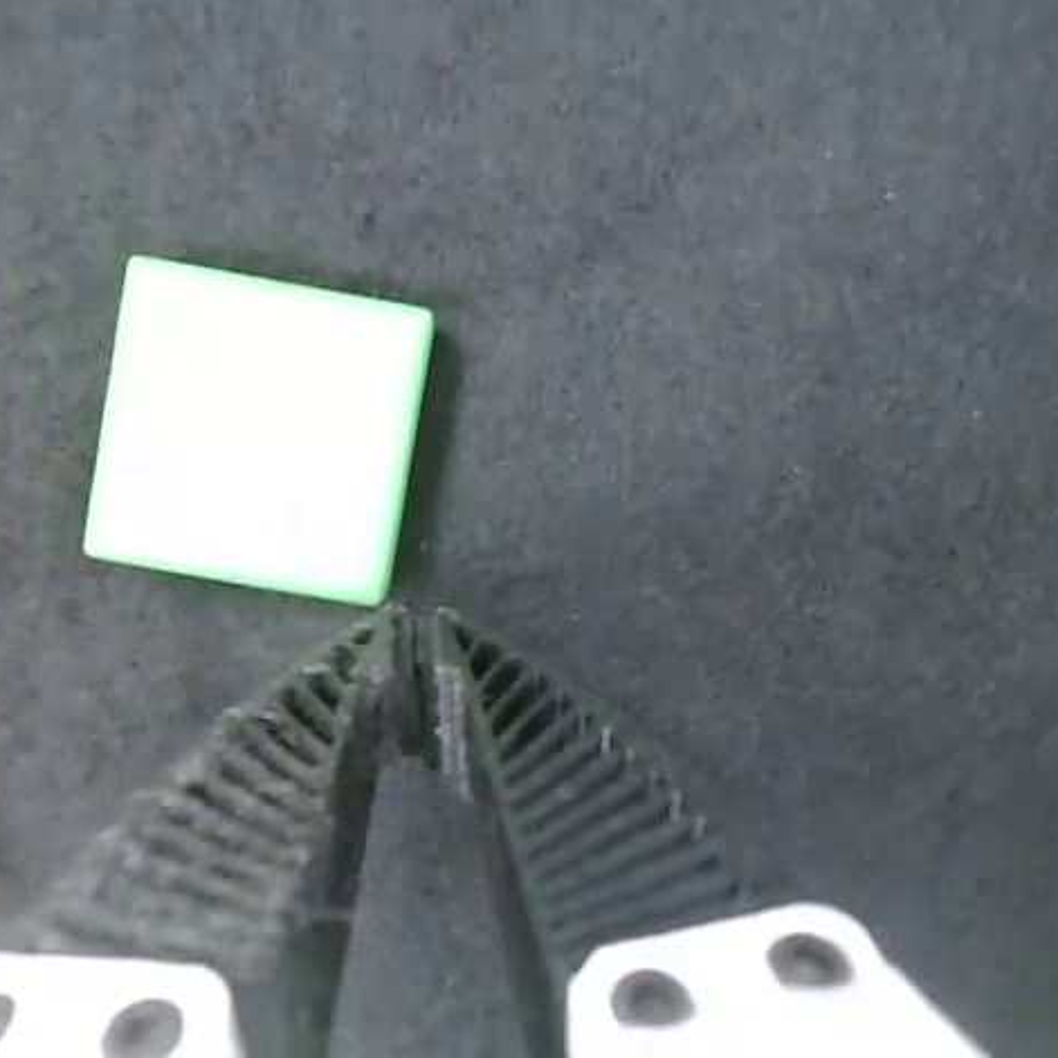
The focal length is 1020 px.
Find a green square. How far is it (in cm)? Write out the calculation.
Position in the image: (259, 430)
Endpoints: (104, 405), (412, 458)
Apparent size = sqrt((412 - 104)**2 + (458 - 405)**2) = 313 px
True size ~ 3.6 cm
Distance = focal length * true size / apparent size = 1020 * 3.6 / 313 = 11.7 cm
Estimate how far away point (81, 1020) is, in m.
0.07
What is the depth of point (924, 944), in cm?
13.6
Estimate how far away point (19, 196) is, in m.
0.13
